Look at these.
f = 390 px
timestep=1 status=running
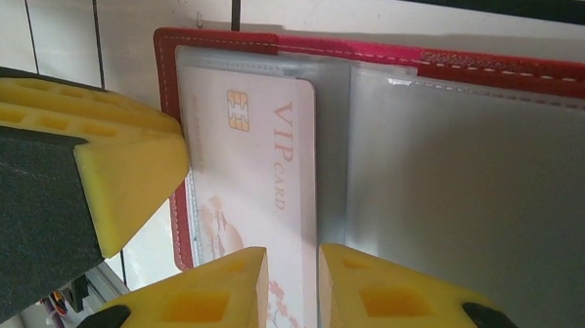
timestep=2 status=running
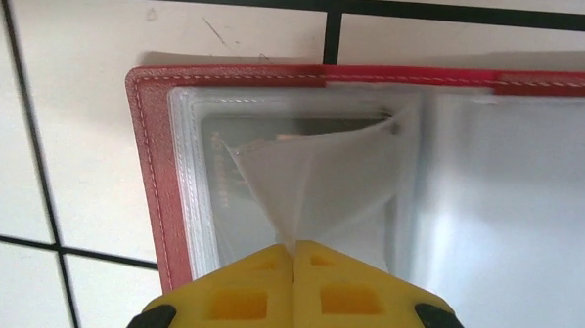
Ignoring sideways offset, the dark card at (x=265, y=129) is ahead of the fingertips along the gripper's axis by 3.2 cm.
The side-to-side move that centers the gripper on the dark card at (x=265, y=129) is 0.8 cm left.
